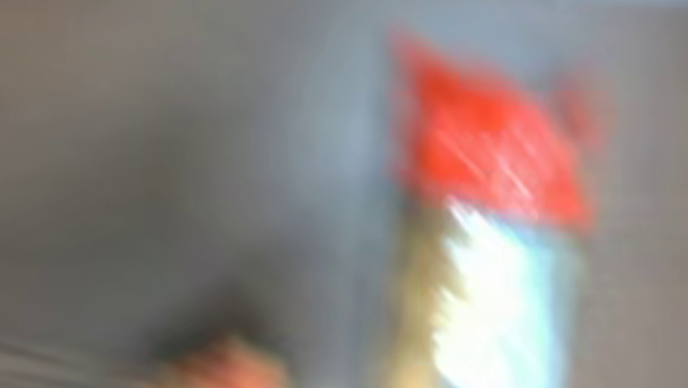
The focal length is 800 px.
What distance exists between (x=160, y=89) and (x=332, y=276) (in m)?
0.116

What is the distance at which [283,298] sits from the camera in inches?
14.54

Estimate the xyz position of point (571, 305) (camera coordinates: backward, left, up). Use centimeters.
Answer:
(-37.9, -10.5, -5.1)

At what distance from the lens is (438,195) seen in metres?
0.344

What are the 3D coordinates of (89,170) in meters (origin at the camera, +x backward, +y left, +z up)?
(-0.360, 0.117, 0.011)

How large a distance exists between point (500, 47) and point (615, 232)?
10.1cm

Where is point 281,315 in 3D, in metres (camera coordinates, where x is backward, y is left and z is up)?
(-0.370, 0.029, -0.055)

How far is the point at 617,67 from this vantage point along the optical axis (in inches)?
14.80

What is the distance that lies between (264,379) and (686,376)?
0.197 meters

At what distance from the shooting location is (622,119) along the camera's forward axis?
0.377 metres

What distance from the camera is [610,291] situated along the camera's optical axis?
14.96 inches

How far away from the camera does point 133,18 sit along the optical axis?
35.9 centimetres

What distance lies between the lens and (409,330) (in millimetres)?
373

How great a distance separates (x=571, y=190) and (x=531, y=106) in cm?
4.1

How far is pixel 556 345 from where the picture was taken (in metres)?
0.379

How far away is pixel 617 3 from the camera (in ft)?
1.229

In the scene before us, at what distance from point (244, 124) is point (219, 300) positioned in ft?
0.268

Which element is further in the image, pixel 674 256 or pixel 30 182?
pixel 674 256

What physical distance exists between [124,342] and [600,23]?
266 mm
